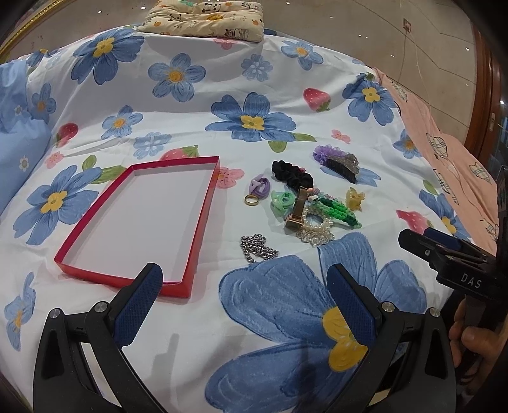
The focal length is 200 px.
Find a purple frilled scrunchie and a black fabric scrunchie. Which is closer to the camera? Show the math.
Purple frilled scrunchie: at (323, 152), depth ≈ 44.4 cm
Black fabric scrunchie: at (290, 173), depth ≈ 35.2 cm
Depths: 35.2 < 44.4
Closer to the camera: black fabric scrunchie
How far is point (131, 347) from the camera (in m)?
0.116
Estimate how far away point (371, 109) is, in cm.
58.7
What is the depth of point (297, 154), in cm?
46.5
